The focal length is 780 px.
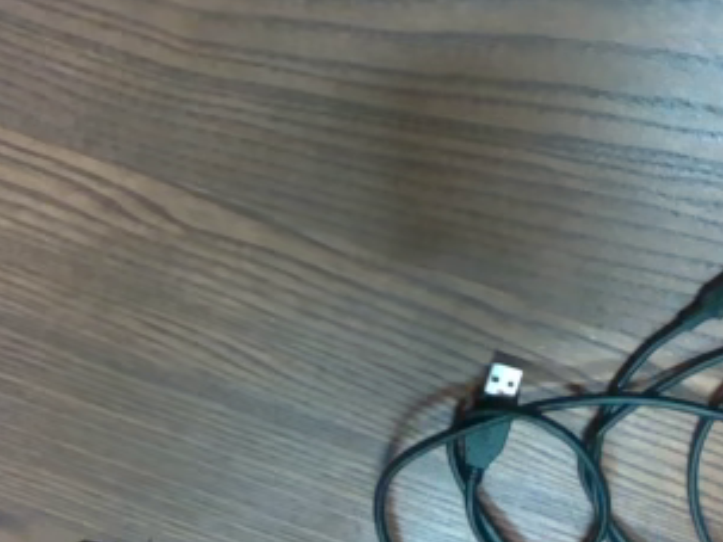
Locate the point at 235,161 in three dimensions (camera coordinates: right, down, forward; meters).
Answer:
(-0.043, -0.039, 0.294)

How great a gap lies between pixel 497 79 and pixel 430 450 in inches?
5.60

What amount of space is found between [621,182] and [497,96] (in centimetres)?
5.2

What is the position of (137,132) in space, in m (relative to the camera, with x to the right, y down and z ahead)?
(-0.078, -0.049, 0.300)

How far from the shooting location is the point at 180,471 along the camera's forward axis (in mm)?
332

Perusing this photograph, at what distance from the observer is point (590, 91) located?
0.257 m

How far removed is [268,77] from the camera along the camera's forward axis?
0.930 ft

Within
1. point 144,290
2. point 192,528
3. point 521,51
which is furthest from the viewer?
point 192,528

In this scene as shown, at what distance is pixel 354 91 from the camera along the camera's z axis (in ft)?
0.909

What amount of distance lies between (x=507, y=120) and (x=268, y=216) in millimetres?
93

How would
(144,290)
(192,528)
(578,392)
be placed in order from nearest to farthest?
(578,392), (144,290), (192,528)

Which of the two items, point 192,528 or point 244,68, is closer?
point 244,68

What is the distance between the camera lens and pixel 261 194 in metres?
0.294

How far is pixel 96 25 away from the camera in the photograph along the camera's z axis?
0.964 ft

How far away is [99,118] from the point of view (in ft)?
0.991

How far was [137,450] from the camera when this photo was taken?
0.334m

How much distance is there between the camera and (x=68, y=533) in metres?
0.352

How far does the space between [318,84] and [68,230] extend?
11.2 cm

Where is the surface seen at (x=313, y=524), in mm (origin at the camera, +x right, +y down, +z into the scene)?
(-19, 104, 324)

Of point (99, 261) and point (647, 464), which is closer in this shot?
point (647, 464)

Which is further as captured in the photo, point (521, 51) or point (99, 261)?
point (99, 261)

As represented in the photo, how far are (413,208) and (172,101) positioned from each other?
0.304ft

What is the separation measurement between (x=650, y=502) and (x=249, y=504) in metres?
0.163
